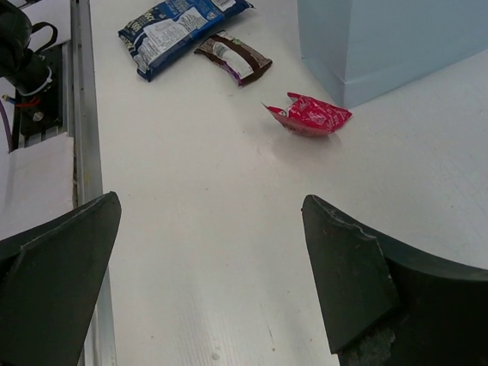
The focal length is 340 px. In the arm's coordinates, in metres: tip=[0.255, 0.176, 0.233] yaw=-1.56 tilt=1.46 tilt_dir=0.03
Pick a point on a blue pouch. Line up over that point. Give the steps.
Blue pouch: pixel (162, 33)
Spot straight below the gripper: (264, 298)
Offset right in the image ≈ -0.131 m
Offset up in the image ≈ 0.386 m
Image right, in the arm's axes = (cos(yaw), sin(yaw)) = (cos(-1.56), sin(-1.56)) = (0.011, -1.000)
Image up, in the arm's axes = (-sin(yaw), cos(yaw)) = (1.000, 0.011)
Move = offset right × image right + offset up × image up = -0.131 × (0.011, -1.000) + 0.386 × (1.000, 0.011) = (0.385, 0.135) m
Goal = tip + move = (0.255, 0.176) + (0.385, 0.135) = (0.640, 0.311) m
Length of the move = √(0.385² + 0.135²) = 0.408 m
Already lined up (within 0.02 m)? 0.408 ≥ 0.02, so no
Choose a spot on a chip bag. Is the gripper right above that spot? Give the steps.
Chip bag: pixel (309, 117)
Spot straight below the gripper: (264, 298)
Offset right in the image ≈ 0.066 m
Offset up in the image ≈ 0.185 m
Image right, in the arm's axes = (cos(yaw), sin(yaw)) = (cos(-1.56), sin(-1.56)) = (0.011, -1.000)
Image up, in the arm's axes = (-sin(yaw), cos(yaw)) = (1.000, 0.011)
Move = offset right × image right + offset up × image up = 0.066 × (0.011, -1.000) + 0.185 × (1.000, 0.011) = (0.186, -0.064) m
Goal = tip + move = (0.255, 0.176) + (0.186, -0.064) = (0.441, 0.112) m
Length of the move = √(0.186² + (-0.064)²) = 0.197 m
Lined up (within 0.02 m)? 0.197 ≥ 0.02, so no
